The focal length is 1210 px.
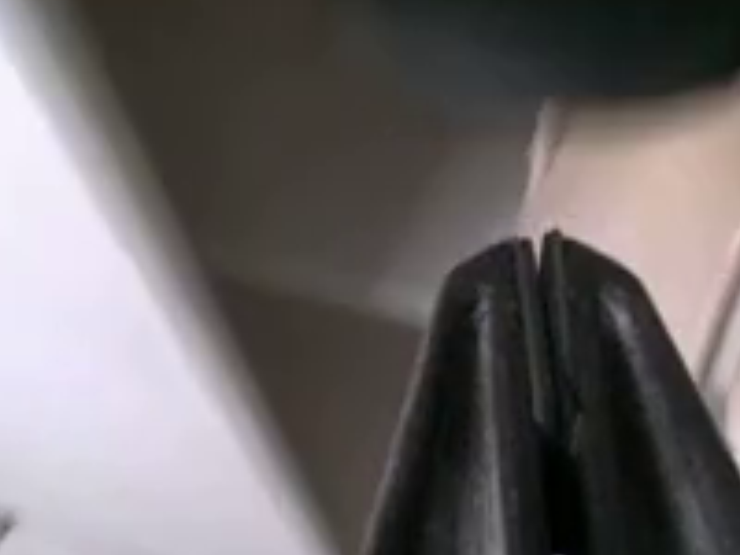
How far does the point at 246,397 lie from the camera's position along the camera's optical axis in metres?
0.394

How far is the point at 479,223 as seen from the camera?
44.9cm

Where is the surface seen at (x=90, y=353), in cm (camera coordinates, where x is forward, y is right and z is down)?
(38.9, -8.8, 2.4)

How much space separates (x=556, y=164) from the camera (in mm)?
440

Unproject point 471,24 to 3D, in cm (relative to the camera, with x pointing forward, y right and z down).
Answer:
(18.7, 1.6, -3.9)

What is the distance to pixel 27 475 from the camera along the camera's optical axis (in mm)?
571

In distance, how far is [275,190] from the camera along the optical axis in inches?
18.40

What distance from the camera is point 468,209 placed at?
17.75 inches

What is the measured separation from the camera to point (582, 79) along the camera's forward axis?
18.5 cm

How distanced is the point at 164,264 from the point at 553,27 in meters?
0.162

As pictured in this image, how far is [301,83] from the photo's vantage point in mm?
484

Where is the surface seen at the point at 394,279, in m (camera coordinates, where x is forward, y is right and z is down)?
(0.446, 0.009, 0.001)

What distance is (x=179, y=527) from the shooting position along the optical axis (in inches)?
21.95

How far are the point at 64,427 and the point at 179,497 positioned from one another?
6.1 centimetres
